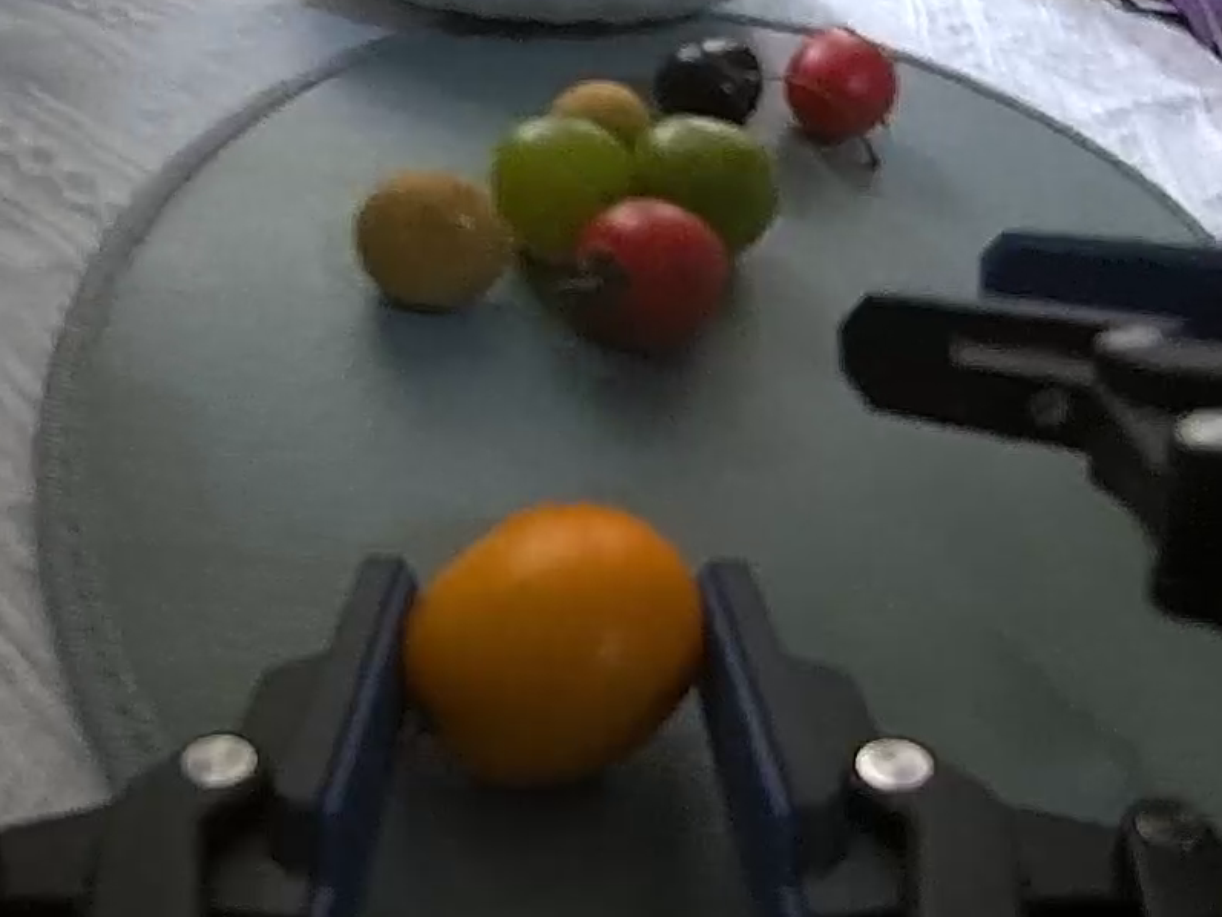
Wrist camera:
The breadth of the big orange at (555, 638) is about 3.6 centimeters.
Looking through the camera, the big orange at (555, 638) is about 9.9 centimeters away.
